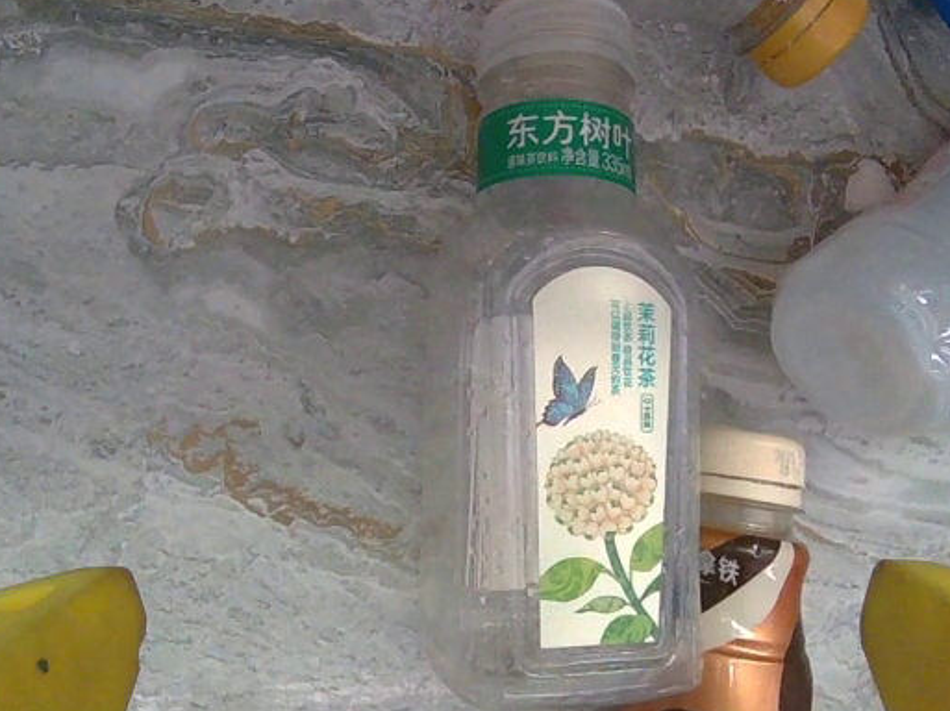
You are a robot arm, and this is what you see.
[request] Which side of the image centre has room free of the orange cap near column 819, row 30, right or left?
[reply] left
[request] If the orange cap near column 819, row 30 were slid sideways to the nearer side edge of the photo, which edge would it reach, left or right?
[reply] right
